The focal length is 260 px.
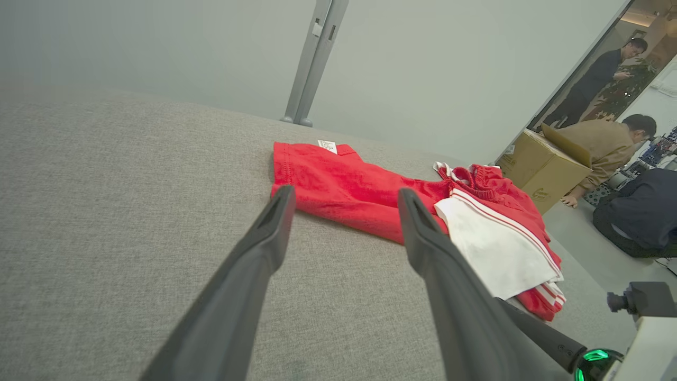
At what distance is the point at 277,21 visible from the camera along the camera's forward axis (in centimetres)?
61.5

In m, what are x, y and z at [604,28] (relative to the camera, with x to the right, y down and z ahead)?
(1.055, -0.693, 0.953)

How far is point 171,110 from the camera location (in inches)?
12.39

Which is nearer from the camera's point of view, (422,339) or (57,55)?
(422,339)

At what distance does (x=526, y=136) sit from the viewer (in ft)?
3.903

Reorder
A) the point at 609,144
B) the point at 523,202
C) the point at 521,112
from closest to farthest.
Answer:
1. the point at 523,202
2. the point at 521,112
3. the point at 609,144

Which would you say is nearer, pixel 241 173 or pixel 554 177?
pixel 241 173

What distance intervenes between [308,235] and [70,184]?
0.632 ft

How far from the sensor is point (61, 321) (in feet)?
0.435

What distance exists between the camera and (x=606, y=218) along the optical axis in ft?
6.591

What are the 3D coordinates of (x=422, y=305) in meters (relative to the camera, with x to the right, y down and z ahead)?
(0.077, 0.096, 0.240)

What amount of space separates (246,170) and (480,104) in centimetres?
103.0

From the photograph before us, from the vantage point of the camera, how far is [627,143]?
182.5cm

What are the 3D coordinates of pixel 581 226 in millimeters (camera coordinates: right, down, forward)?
(1908, 191, 1975)

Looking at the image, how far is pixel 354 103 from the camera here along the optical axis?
2.713ft

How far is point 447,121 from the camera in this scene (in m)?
1.001

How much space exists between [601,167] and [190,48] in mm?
2810

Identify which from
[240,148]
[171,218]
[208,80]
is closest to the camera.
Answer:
[171,218]

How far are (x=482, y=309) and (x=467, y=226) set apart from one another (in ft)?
1.002

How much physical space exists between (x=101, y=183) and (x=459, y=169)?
0.491 meters

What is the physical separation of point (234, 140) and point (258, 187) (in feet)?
0.290

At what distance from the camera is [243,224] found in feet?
0.745

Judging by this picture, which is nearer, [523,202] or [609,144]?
[523,202]
